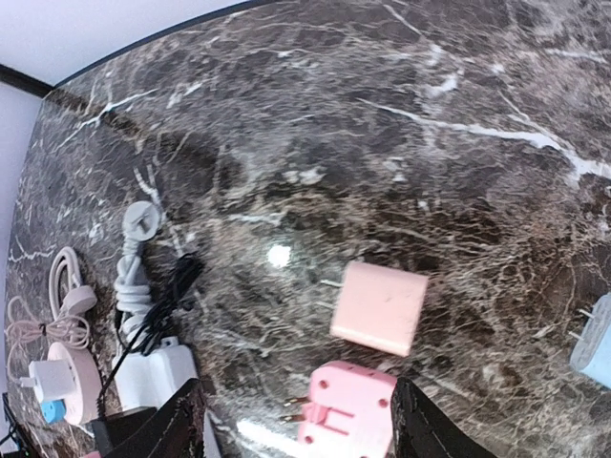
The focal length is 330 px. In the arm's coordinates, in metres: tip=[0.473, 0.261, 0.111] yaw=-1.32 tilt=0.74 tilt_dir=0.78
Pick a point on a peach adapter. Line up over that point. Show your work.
Peach adapter: pixel (380, 301)
Where the gripper would land: (368, 345)
Gap right in the image ≈ 0.012 m
Gap up in the image ≈ 0.027 m
Image right, in the arm's axes = (cos(yaw), sin(yaw)) = (cos(-1.32), sin(-1.32)) = (0.248, -0.969)
Image up, in the arm's axes = (-sin(yaw), cos(yaw)) = (0.969, 0.248)
Move = gap right × image right + gap up × image up = 0.012 × (0.248, -0.969) + 0.027 × (0.969, 0.248) = (0.029, -0.005) m
Target = tip + move = (0.473, 0.261) + (0.029, -0.005) = (0.502, 0.256) m
Distance to move = √(0.029² + (-0.005)²) = 0.029 m
Already lined up (within 0.02 m)? 0.029 ≥ 0.02, so no
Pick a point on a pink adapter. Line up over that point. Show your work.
Pink adapter: pixel (347, 420)
Where the gripper would land: (368, 345)
Gap right in the image ≈ -0.009 m
Gap up in the image ≈ -0.043 m
Image right, in the arm's axes = (cos(yaw), sin(yaw)) = (cos(-1.32), sin(-1.32)) = (0.248, -0.969)
Image up, in the arm's axes = (-sin(yaw), cos(yaw)) = (0.969, 0.248)
Move = gap right × image right + gap up × image up = -0.009 × (0.248, -0.969) + (-0.043) × (0.969, 0.248) = (-0.044, -0.002) m
Target = tip + move = (0.473, 0.261) + (-0.044, -0.002) = (0.429, 0.259) m
Distance to move = √((-0.044)² + (-0.002)²) = 0.044 m
Already lined up (within 0.02 m)? 0.044 ≥ 0.02, so no
